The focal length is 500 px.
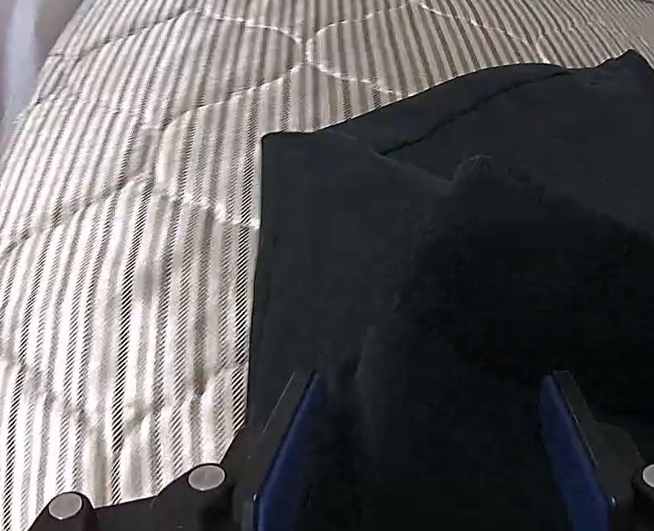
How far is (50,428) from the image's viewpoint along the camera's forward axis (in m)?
0.155

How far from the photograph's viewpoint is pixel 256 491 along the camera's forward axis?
7.7 centimetres

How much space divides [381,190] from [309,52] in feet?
0.440

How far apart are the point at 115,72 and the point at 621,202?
0.904 ft

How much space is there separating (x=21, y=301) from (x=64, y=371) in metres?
0.041

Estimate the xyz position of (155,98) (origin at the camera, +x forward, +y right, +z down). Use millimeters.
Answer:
(246, -93, -85)

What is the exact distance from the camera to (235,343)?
174mm

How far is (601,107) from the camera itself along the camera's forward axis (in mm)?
214

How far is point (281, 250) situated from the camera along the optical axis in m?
0.176

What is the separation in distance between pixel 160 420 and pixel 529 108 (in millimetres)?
205

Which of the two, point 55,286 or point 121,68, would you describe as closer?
point 55,286

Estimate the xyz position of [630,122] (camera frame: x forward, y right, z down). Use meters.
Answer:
(0.210, 0.148, -0.071)

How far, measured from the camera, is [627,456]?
0.237 ft

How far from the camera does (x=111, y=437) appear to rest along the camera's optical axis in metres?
0.155

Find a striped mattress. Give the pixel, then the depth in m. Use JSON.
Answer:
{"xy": [132, 177], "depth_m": 0.217}

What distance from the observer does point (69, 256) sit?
194mm

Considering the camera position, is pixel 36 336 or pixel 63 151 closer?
pixel 36 336
